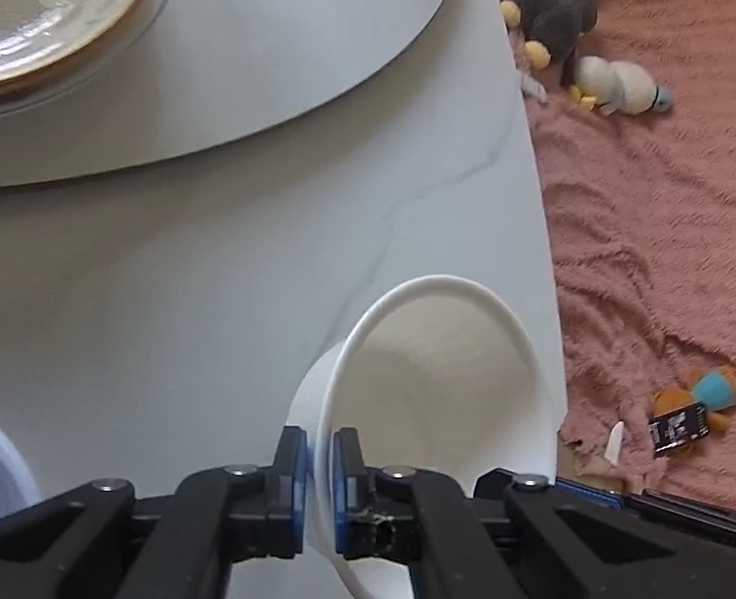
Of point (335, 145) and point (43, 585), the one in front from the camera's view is point (43, 585).
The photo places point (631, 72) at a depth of 117.6 cm.
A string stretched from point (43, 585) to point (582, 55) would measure 137.6 cm.
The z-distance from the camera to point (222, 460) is 26.4 cm.
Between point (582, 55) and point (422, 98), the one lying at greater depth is point (582, 55).
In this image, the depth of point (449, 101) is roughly 40.1 cm.
